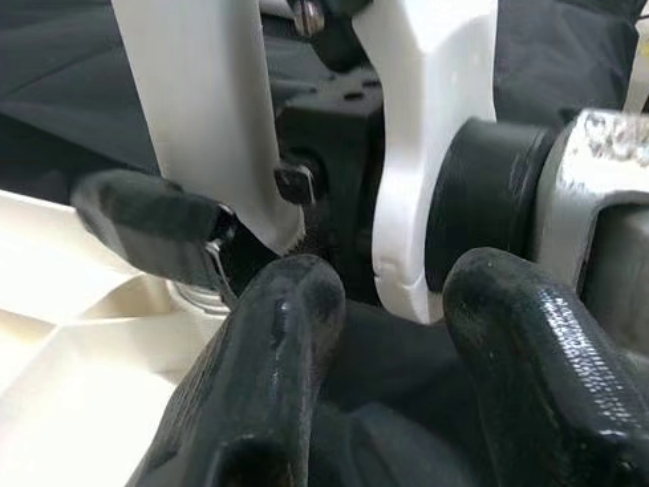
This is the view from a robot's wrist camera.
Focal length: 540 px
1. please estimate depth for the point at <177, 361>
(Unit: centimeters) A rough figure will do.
approximately 19 cm
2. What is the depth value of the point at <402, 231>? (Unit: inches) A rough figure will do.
approximately 5 in
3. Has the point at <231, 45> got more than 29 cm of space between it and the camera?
no
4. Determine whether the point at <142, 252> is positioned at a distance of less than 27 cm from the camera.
yes
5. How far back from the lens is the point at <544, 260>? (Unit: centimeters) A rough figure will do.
approximately 11 cm
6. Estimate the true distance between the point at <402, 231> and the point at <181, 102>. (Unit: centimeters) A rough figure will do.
approximately 7 cm
